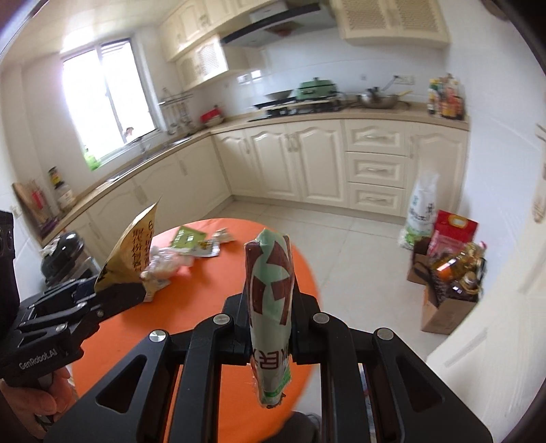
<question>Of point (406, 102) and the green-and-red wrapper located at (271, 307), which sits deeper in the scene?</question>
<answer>Point (406, 102)</answer>
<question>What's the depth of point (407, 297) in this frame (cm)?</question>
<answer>92.7 cm</answer>
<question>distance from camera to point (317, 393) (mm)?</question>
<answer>666 mm</answer>
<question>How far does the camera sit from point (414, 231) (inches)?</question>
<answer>41.5 in</answer>
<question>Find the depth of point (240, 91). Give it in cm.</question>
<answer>205.0 cm</answer>
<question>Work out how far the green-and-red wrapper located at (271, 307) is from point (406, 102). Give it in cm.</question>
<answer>191.8 cm</answer>
